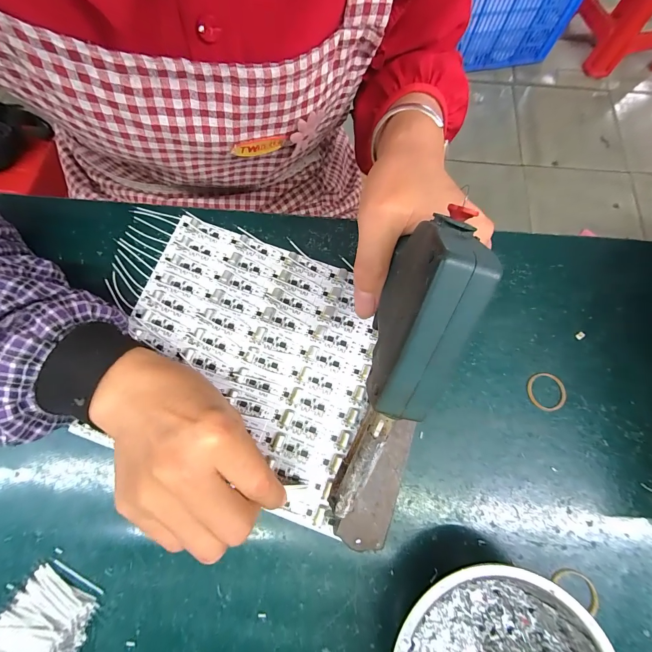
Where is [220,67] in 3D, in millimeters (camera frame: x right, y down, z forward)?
(-59, -146, 179)

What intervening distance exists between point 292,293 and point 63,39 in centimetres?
18.9

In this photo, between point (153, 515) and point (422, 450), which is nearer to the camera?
point (153, 515)

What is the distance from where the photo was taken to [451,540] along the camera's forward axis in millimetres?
224

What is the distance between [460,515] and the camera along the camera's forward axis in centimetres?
22.9

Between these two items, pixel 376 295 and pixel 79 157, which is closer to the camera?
pixel 376 295

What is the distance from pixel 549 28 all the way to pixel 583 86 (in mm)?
322

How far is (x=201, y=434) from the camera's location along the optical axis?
0.531 feet

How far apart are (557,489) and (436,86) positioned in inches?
12.77

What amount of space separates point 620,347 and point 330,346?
0.241 m

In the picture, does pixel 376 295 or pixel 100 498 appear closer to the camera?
pixel 376 295

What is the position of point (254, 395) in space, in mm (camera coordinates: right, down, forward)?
(-57, 54, 250)

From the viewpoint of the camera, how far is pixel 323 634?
0.210 m

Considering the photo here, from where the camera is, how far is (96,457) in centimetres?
23.7

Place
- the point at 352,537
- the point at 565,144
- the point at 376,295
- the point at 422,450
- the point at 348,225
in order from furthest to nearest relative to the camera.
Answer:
the point at 565,144, the point at 348,225, the point at 422,450, the point at 352,537, the point at 376,295

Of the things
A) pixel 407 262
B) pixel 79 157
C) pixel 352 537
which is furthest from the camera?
pixel 79 157

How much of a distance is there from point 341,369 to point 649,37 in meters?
2.130

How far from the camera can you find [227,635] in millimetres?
209

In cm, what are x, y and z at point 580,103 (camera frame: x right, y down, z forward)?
(109.5, -95.7, 136.3)

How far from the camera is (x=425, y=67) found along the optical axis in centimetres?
25.4

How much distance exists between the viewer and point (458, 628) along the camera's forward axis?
20.1cm

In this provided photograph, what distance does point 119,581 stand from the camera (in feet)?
0.710

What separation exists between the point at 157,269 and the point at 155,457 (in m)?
0.171
